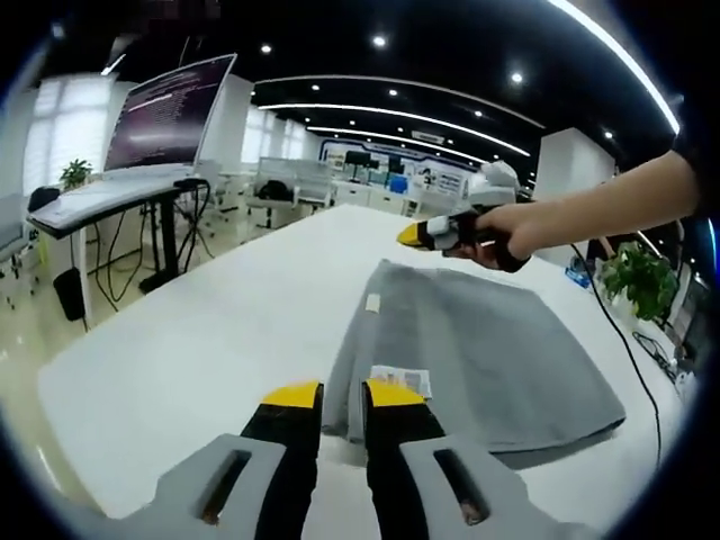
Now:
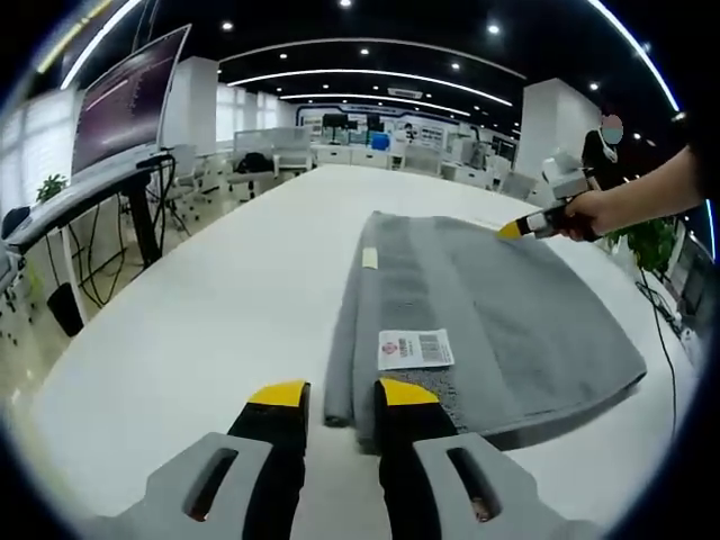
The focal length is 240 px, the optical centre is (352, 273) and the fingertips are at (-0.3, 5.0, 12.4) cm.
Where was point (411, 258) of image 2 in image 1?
[409, 305]
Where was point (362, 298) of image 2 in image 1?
[362, 337]
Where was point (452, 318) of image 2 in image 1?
[437, 361]
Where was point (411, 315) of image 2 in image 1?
[401, 355]
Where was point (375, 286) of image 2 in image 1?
[374, 327]
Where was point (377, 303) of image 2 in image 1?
[374, 342]
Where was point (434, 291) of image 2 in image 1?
[425, 336]
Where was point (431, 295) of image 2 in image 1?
[422, 339]
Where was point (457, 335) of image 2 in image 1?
[438, 375]
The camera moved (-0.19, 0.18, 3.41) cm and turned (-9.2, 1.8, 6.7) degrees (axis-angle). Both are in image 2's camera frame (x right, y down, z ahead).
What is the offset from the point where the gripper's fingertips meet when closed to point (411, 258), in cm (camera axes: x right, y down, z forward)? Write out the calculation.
Match in image 1: (409, 305)
Lens distortion: small
Without the rotation = (409, 305) rotated by (9.2, -1.8, -6.7) degrees = (402, 260)
Parallax in x = 402 - 411 = -9 px, too small to triangulate
Estimated depth ≈ 25.4 cm
Right of the camera ≈ 6.4 cm
Down from the camera ≈ -1.7 cm
Offset = (right, down, depth) - fingertips = (6.4, -1.7, 25.4) - (-0.3, 5.0, 12.4) = (6.7, -6.7, 13.0) cm
Between the fingers? no
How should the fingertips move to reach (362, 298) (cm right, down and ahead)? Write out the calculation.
Match in image 1: (362, 337)
Lens distortion: small
Without the rotation = (362, 337) rotated by (9.2, -1.8, -6.7) degrees = (359, 296)
Parallax in x = 359 - 362 = -3 px, too small to triangulate
Estimated depth ≈ 18.8 cm
Right of the camera = (x - centre x) · depth / focal length = (362 - 352) · 18.8 / 240 = 0.8 cm
Down from the camera = (y - centre y) · depth / focal length = (298 - 273) · 18.8 / 240 = 2.0 cm
Offset = (right, down, depth) - fingertips = (0.8, 2.0, 18.8) - (-0.3, 5.0, 12.4) = (1.1, -3.0, 6.4) cm
Between the fingers? no
